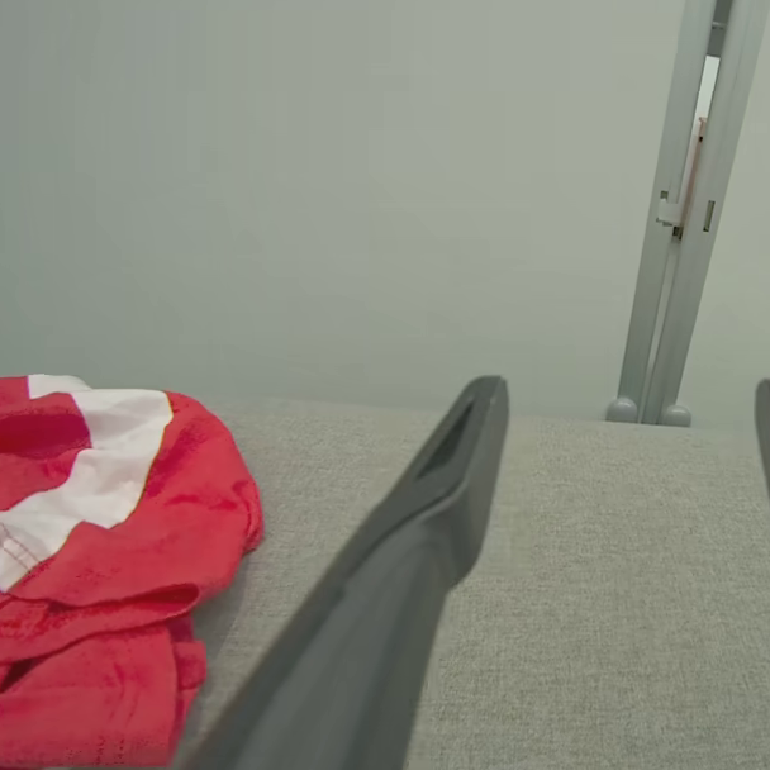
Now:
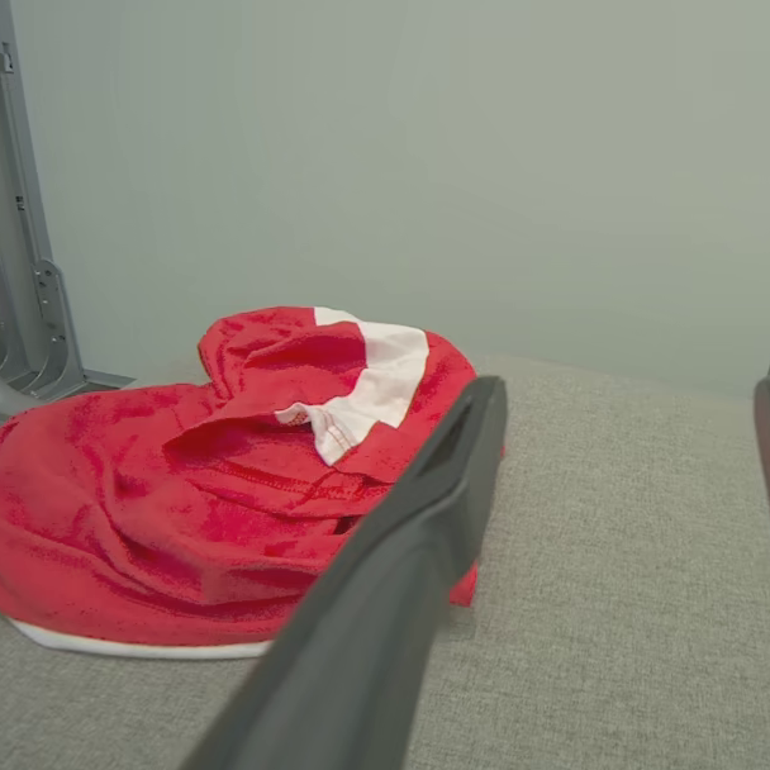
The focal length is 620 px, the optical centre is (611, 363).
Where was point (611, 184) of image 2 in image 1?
[429, 196]
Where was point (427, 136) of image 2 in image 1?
[209, 152]
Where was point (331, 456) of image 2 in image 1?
[5, 580]
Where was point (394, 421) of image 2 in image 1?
[117, 513]
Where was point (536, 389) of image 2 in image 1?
[324, 443]
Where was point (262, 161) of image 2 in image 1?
[10, 191]
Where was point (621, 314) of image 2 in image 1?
[458, 334]
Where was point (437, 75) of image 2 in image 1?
[213, 82]
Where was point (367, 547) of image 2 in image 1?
on the gripper
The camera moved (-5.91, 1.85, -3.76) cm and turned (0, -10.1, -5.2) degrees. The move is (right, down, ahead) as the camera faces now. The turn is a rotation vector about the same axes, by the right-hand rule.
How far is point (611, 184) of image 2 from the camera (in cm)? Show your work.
Match in image 1: (429, 196)
Lens distortion: small
Corrected for the turn = (429, 196) rotated by (0, 10.1, 5.2) degrees = (558, 191)
Disparity in x = 558 - 611 = -53 px
Pixels from centre = 558 - 611 = -53 px
Depth = (focal length × move right - pixels from centre × move ahead) / disparity = (620 × (-5.91) - (-53) × (-3.76)) / (-53) = (-3664.2 - 199.28) / (-53) = -3863.48 / (-53) = 72.9 cm
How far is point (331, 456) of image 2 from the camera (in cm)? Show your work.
Match in image 1: (5, 580)
Lens distortion: too large to triangulate
Estimated depth ≈ 30.0 cm
